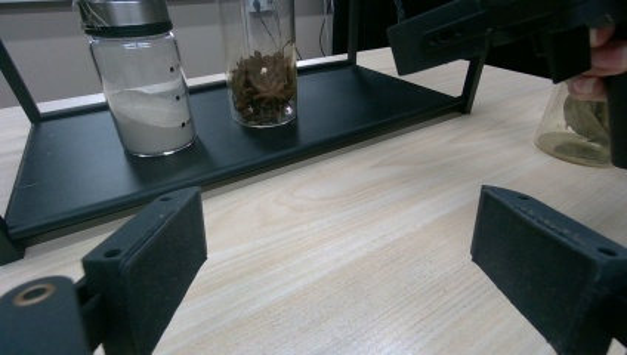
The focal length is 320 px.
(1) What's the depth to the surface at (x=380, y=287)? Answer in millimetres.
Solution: 155 millimetres
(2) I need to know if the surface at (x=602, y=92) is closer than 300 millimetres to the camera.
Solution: yes
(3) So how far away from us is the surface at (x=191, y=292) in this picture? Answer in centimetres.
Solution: 15.4 centimetres
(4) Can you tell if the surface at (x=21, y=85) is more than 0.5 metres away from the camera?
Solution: no
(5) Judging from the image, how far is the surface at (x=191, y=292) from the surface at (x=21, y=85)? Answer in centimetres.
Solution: 28.5 centimetres
